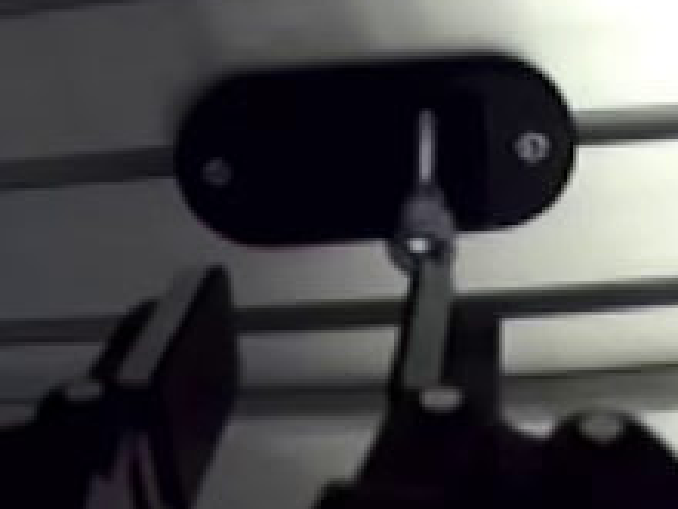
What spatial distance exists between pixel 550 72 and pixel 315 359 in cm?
10.9

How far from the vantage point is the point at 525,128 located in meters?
0.29

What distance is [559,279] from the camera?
319 millimetres

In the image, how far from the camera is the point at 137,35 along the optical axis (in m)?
0.30

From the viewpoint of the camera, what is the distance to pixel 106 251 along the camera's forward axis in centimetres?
33.4

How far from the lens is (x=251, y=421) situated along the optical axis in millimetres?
343

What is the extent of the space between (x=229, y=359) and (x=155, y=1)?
147 mm

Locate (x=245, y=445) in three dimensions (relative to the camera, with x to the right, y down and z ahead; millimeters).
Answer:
(-28, 56, 345)

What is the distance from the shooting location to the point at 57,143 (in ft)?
1.05

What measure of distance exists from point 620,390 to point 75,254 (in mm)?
160

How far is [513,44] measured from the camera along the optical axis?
0.960 feet

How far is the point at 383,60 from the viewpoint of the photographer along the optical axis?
11.76 inches

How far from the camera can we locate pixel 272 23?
0.978ft

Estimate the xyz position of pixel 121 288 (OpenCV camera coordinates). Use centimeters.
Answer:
(-6.3, 1.0, 33.8)

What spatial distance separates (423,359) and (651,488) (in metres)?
0.04

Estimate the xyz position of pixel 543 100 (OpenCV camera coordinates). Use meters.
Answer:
(0.050, -0.038, 0.286)
